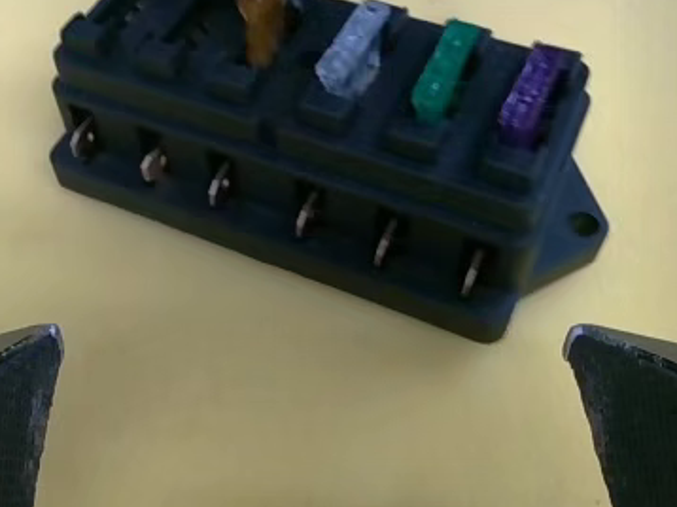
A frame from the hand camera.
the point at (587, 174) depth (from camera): 15.8 cm
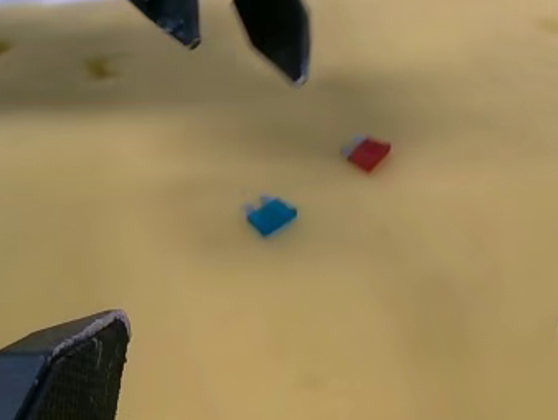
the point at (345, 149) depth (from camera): 31.1 cm
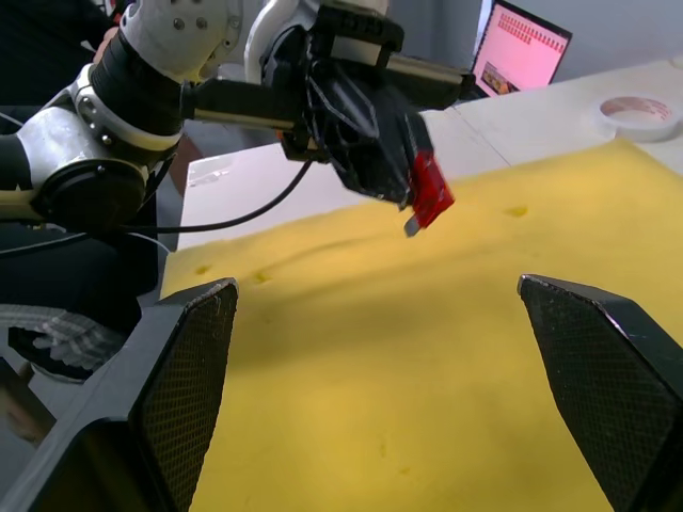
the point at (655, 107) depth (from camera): 57.5 cm
